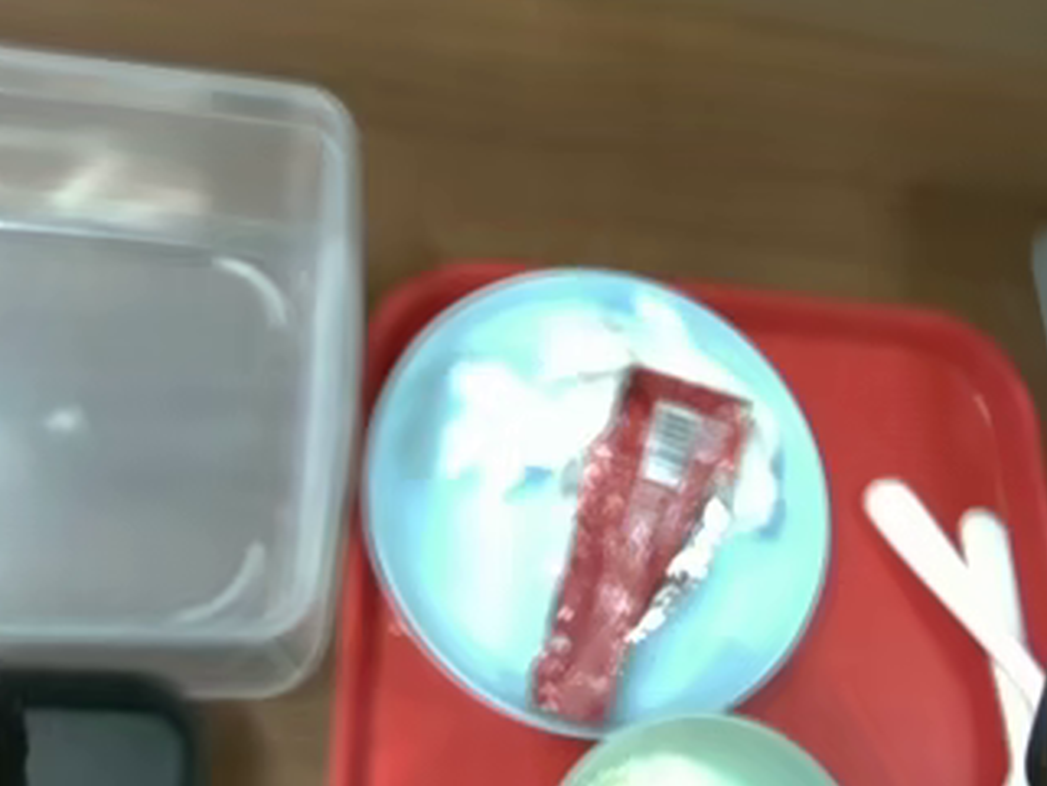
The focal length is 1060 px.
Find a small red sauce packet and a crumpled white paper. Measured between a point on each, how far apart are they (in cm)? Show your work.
Small red sauce packet: pixel (631, 533), depth: about 38.9 cm
Crumpled white paper: pixel (523, 415), depth: about 43.4 cm
Gap across the image: about 5.6 cm
Depth gap = 43.4 - 38.9 = 4.5 cm
Straight-line distance = sqrt(gap across the image^2 + depth gap^2) = sqrt(5.6^2 + 4.5^2) = 7.2 cm
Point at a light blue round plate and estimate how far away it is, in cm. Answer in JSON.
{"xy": [428, 516], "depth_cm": 40.8}
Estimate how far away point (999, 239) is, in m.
0.535
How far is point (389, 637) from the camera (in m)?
0.391
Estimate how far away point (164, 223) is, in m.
0.430
